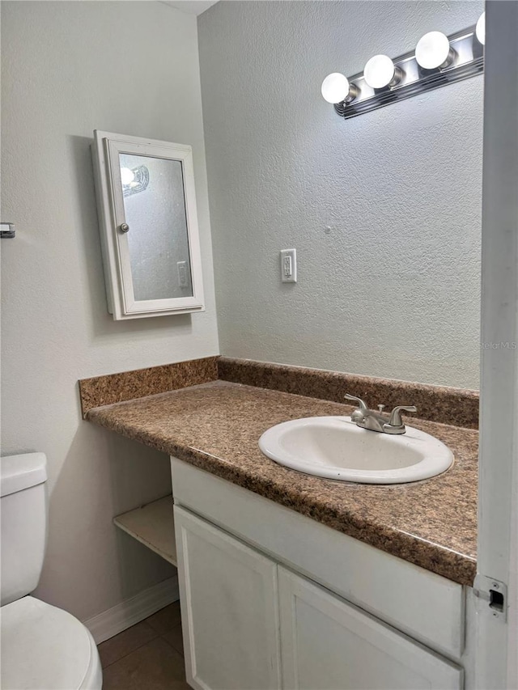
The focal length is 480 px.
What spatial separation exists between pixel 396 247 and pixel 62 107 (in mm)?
1118

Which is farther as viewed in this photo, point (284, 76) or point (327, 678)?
point (284, 76)

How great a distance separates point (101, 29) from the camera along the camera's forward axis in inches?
62.3

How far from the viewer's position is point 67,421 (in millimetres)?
1602

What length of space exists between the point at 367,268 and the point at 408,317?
19cm

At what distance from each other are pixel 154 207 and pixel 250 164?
371mm

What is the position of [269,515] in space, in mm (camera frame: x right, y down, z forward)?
(23, 358, 1016)

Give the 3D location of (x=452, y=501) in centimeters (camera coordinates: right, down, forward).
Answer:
(34, 28, 86)

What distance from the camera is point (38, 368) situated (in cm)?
152

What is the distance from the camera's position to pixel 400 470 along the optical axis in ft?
3.12

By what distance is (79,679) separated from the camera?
1044 mm

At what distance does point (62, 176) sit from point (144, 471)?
106 centimetres

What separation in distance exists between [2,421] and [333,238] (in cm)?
114

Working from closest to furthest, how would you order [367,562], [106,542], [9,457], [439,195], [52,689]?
[367,562] → [52,689] → [439,195] → [9,457] → [106,542]

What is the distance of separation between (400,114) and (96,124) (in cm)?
97

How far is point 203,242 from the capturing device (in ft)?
6.26

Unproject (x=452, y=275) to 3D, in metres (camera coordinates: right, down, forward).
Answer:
(0.49, -0.18, 1.22)

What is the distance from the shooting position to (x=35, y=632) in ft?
3.87

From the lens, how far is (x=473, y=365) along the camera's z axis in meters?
1.21

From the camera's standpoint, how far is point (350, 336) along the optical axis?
148 centimetres

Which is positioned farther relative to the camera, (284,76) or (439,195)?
(284,76)

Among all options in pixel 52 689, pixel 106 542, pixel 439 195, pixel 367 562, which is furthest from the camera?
pixel 106 542
